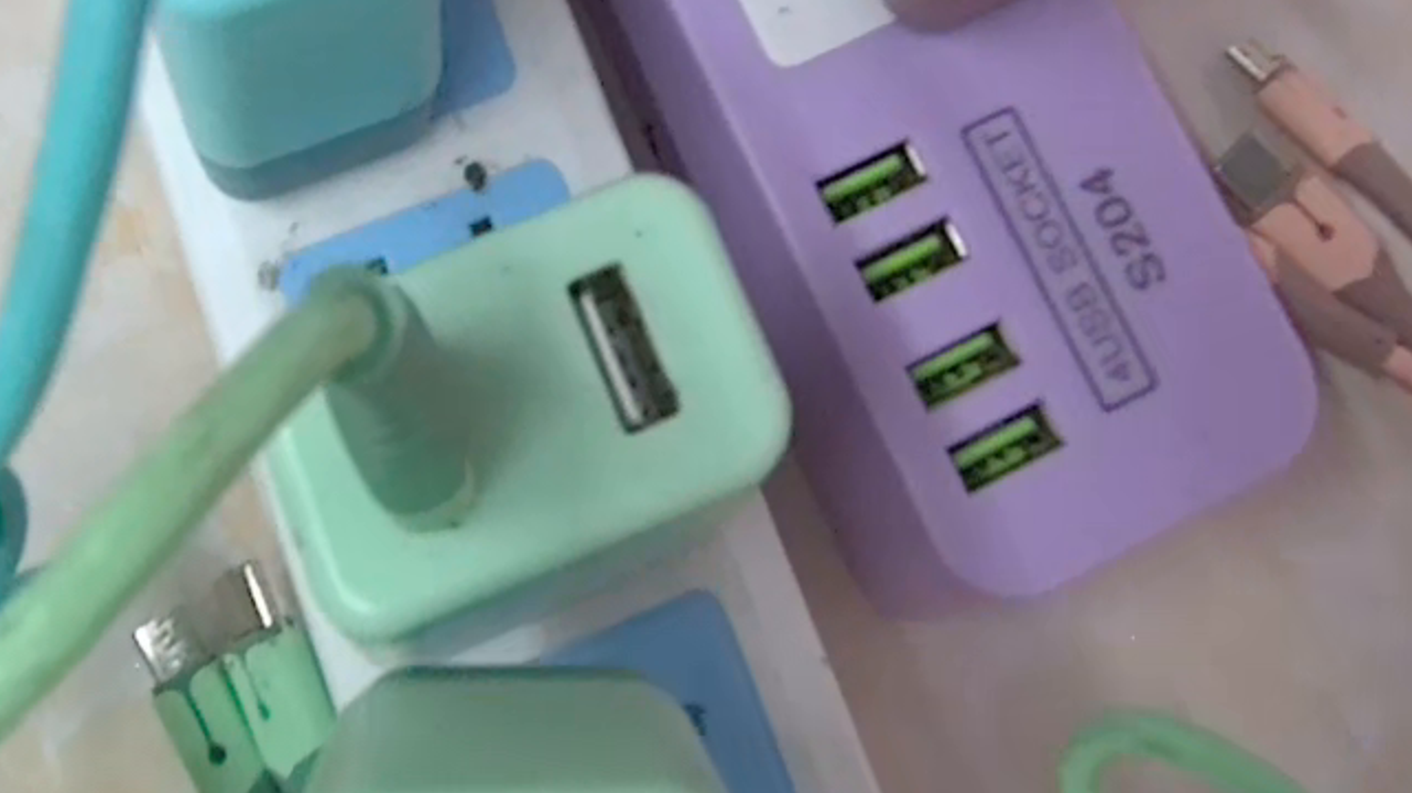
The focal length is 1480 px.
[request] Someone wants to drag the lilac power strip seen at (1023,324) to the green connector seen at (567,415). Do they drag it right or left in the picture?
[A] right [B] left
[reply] B
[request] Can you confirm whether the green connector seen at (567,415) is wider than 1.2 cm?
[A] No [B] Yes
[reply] B
